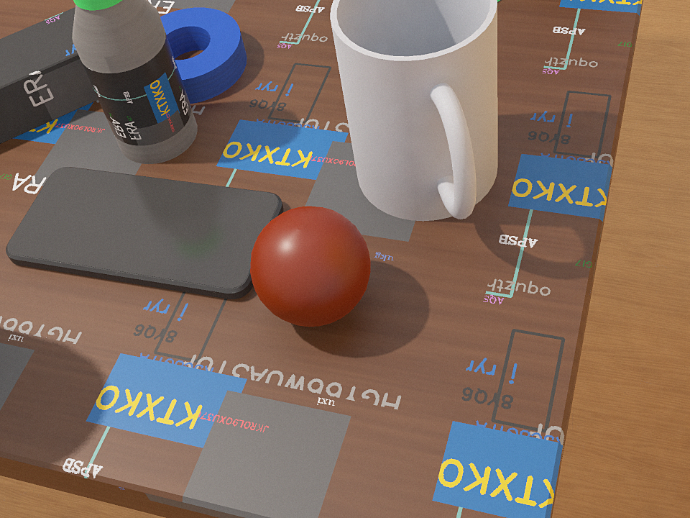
Would the ball at pixel (310, 266) make it through a 3 cm-wide passage? (yes/no)
=> no
Which one is closer up, the ball at pixel (310, 266) or the phone at pixel (144, 231)?
=> the ball
dist the mug at pixel (415, 99) to the ball at pixel (310, 266) (centimeters)? A rough figure will do.
=> 9 cm
